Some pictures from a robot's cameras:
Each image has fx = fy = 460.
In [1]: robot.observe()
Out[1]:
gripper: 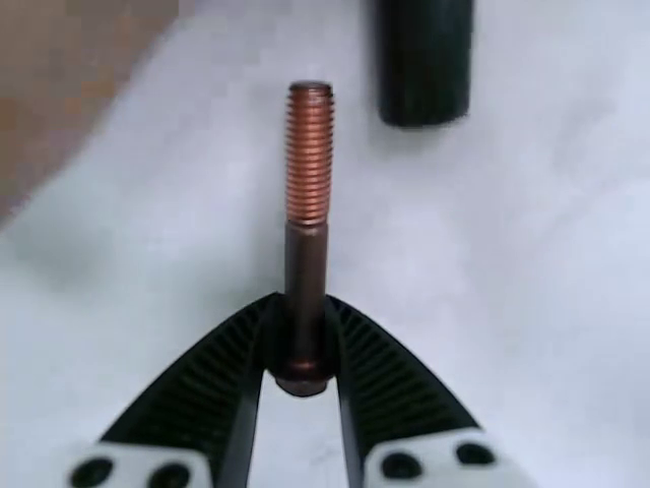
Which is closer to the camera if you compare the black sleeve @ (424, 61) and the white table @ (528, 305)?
The black sleeve.
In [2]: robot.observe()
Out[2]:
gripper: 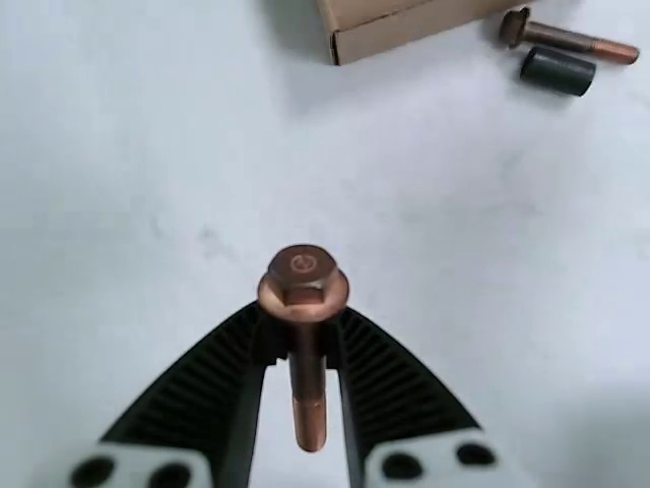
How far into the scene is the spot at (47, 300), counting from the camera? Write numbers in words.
Twenty-nine centimetres.
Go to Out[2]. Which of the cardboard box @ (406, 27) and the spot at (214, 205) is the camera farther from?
The spot at (214, 205).
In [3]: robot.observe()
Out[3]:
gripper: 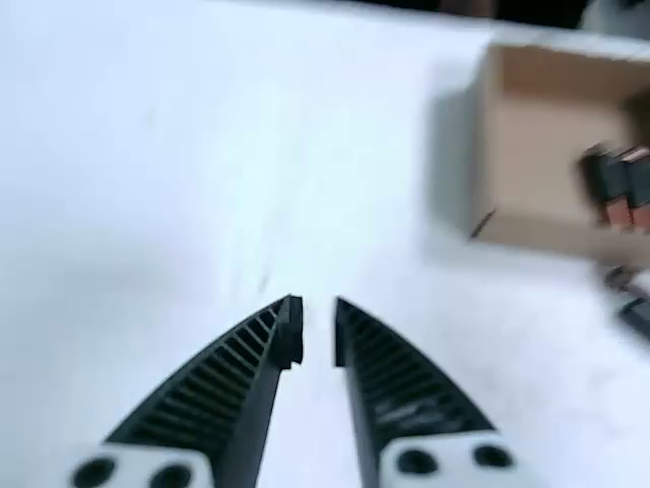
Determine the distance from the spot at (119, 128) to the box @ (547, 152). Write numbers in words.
Thirty-four centimetres.
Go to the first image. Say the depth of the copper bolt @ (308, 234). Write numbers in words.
Eleven centimetres.
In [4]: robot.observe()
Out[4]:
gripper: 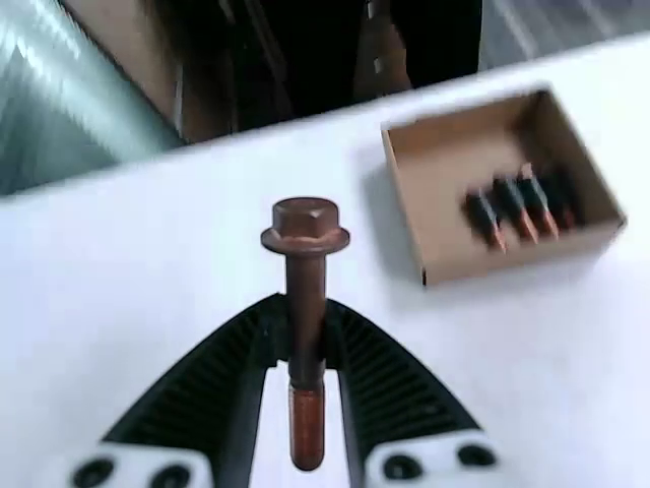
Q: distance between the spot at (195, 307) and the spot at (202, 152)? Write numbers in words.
Nineteen centimetres.
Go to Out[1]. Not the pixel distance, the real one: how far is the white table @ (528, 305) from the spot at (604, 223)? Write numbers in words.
Three centimetres.
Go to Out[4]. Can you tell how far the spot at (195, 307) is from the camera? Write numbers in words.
Forty-three centimetres.
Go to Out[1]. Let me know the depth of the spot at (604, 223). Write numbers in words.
Thirteen centimetres.
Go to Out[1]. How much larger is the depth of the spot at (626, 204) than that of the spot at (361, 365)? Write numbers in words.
Three centimetres.
